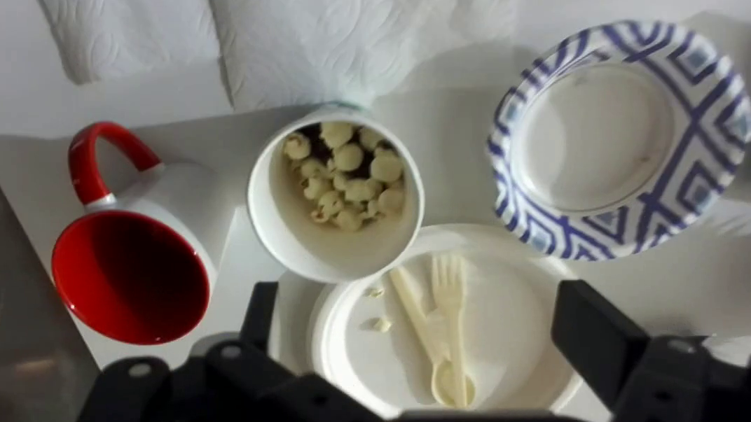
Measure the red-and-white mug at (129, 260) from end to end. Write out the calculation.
True size ≈ 12.3 cm
Endpoints: (109, 337), (157, 157)
Size in pixels = √((157 - 109)² + (337 - 157)²) = 186 px
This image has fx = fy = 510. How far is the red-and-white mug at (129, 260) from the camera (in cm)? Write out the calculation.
Depth = focal length × true size / size in pixels = 510 × 12.3 / 186 = 33.7 cm
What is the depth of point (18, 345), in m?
1.401
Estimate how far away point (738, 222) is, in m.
0.359
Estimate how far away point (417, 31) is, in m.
0.317
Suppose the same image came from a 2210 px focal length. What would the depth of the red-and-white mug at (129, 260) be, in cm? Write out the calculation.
Depth = focal length × true size / size in pixels = 2210 × 12.3 / 186 = 146.1 cm
